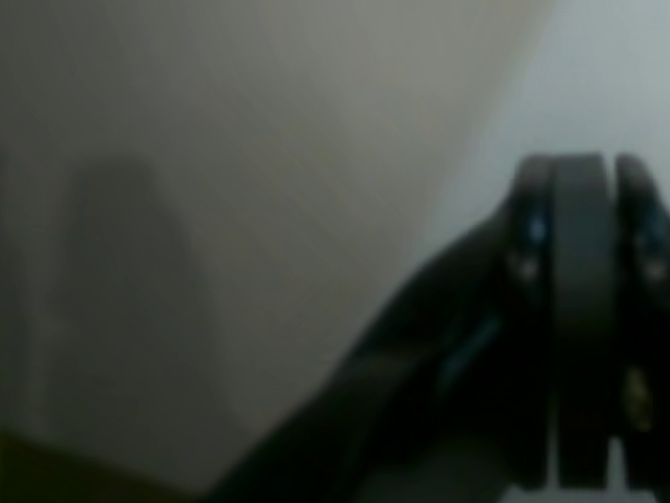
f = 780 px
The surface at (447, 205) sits 260 mm from the camera.
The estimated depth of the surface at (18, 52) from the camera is 457 mm.
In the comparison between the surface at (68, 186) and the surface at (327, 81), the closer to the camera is the surface at (327, 81).
